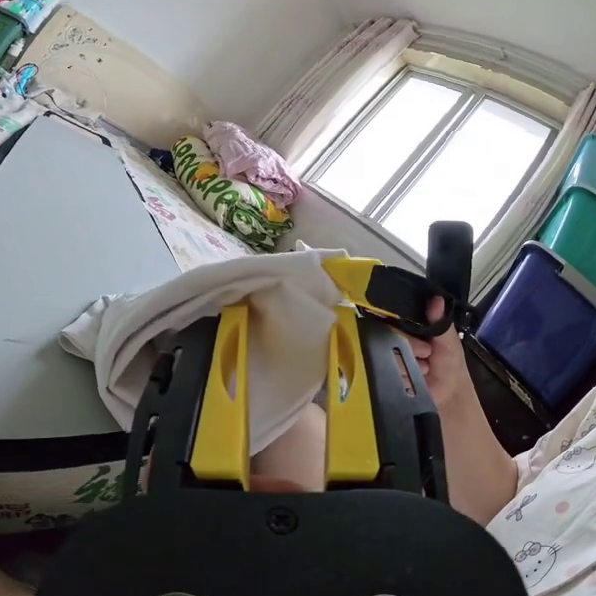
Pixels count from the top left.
- Any idea how far point column 147, row 142 is from point column 283, row 214? In m, please. No need to be exact. Format: JSON
- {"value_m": 1.6}
- Distance of point column 368, row 139 from the lens? In m, please. No need to be exact. Format: JSON
- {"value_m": 2.6}
- Where along the depth axis is point column 446, row 93, counting from the camera? In m, please. No need to be exact. Format: JSON
- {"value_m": 2.2}
- From the camera's point of view, is point column 538, row 296 more than 2 meters away? Format: JSON
- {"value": false}
- Tell me how far into the scene point column 147, row 142 sits, measured from the camera. In m, please. No need to be exact. Format: JSON
- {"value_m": 2.3}
- Next, the distance between point column 509, row 120 and point column 391, row 99. In m, please. No need to be exact. Format: JSON
- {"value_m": 1.3}
- How far away from the viewer does point column 283, row 214 sit? In m, please. No need to be exact. Format: JSON
- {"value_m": 2.2}
